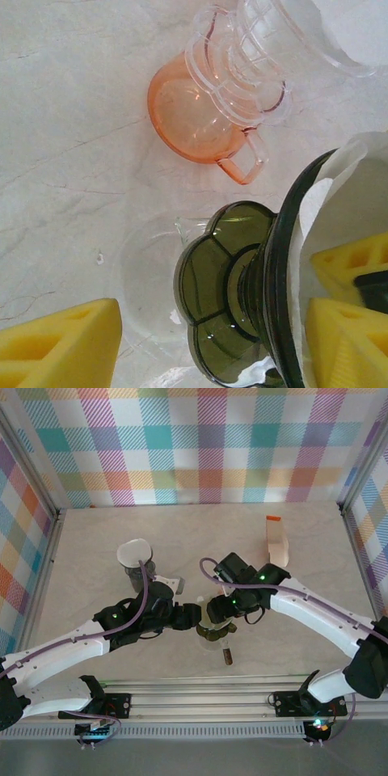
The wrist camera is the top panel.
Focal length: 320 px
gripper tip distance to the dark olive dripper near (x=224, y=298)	6.1 centimetres.
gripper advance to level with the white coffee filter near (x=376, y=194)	4.0 centimetres.
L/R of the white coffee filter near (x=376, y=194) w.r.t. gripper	Right.
